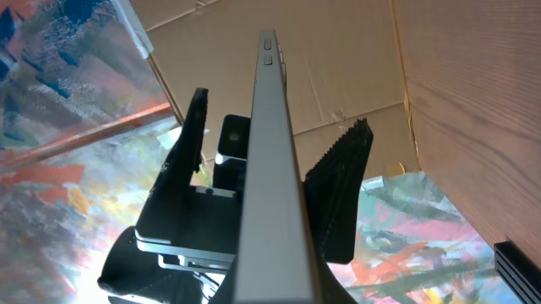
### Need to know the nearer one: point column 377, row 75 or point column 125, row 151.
Checking point column 377, row 75 against point column 125, row 151, the one with less depth is point column 377, row 75.

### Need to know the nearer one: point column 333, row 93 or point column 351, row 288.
Checking point column 333, row 93 against point column 351, row 288, the one with less depth is point column 333, row 93.

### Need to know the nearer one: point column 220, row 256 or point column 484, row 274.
Checking point column 220, row 256 against point column 484, row 274, the one with less depth is point column 220, row 256.

